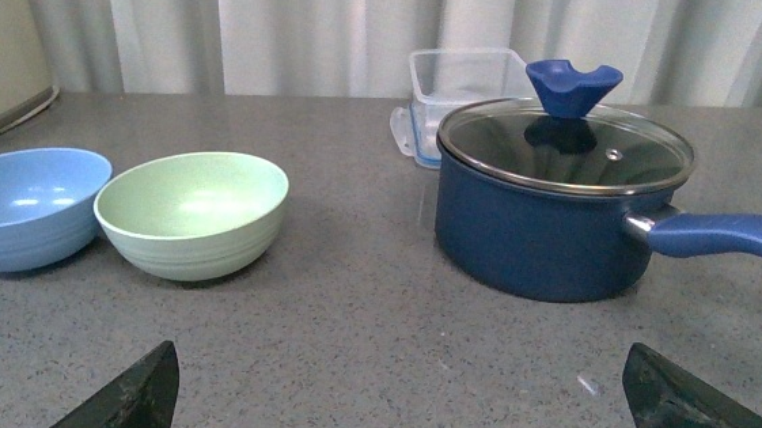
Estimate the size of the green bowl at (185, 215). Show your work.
Real size ≈ 12.6 cm
Opposite edges: (97, 216), (283, 216)
Size in the image = 283 − 97 = 186 px
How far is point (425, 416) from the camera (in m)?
0.283
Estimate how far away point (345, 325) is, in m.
0.347
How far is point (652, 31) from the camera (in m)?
0.713
